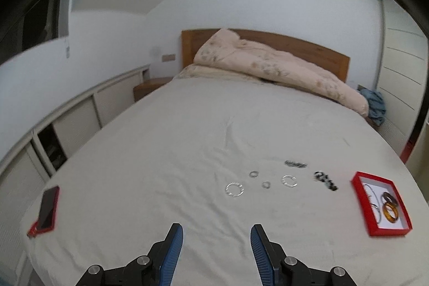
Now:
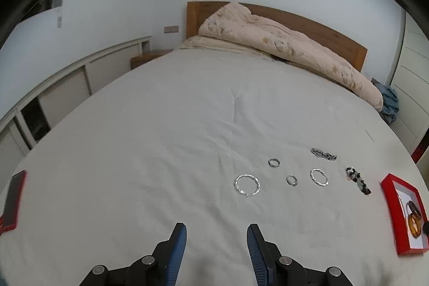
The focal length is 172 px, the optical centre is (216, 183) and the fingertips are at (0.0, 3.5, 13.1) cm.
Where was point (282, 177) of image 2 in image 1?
[259, 183]
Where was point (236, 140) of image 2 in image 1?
[226, 160]
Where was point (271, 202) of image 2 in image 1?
[250, 200]
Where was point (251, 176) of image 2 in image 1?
[237, 184]
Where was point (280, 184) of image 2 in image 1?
[257, 188]
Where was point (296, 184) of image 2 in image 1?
[270, 187]
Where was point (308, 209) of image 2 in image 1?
[278, 203]
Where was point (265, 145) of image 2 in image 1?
[247, 162]
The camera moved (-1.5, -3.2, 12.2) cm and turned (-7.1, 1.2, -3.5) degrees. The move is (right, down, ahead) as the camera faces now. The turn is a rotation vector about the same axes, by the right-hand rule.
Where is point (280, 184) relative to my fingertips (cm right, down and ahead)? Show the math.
Same point in image 1: (257, 188)
Lens distortion: too large to triangulate
Depth ≈ 25.7 cm
Right of the camera ≈ 10.1 cm
Down from the camera ≈ 0.2 cm
From the fingertips = (right, down, depth) - fingertips = (10.1, 0.2, 25.7) - (0.0, 3.5, 13.1) = (10.1, -3.3, 12.6) cm
If I closed now, would that point be between the fingertips? no
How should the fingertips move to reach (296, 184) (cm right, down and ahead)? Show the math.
Same point in image 1: (270, 187)
Lens distortion: too large to triangulate
Depth ≈ 26.0 cm
Right of the camera ≈ 13.3 cm
Down from the camera ≈ 0.2 cm
From the fingertips = (right, down, depth) - fingertips = (13.3, 0.2, 26.0) - (0.0, 3.5, 13.1) = (13.3, -3.3, 12.9) cm
If I closed now, would that point be between the fingertips? no
